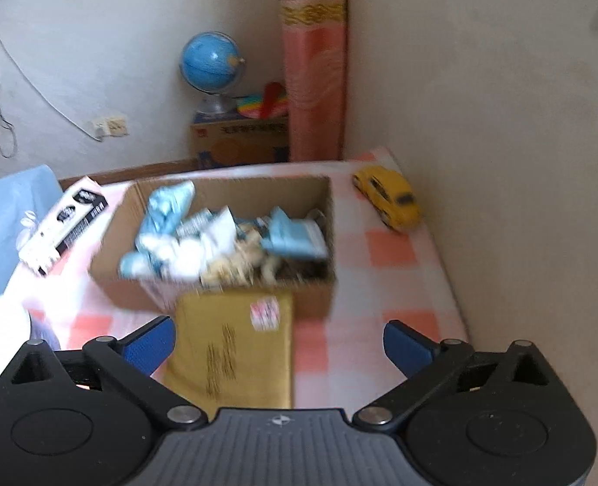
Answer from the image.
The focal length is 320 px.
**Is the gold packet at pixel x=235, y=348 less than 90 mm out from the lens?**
nope

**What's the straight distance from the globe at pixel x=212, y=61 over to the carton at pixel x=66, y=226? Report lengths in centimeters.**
73.0 cm

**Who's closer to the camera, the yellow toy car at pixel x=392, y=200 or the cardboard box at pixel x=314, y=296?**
the cardboard box

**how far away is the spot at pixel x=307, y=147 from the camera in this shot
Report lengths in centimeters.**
87.3 cm

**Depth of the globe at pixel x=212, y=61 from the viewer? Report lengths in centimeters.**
86.1 cm

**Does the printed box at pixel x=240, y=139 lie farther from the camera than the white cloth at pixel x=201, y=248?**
yep

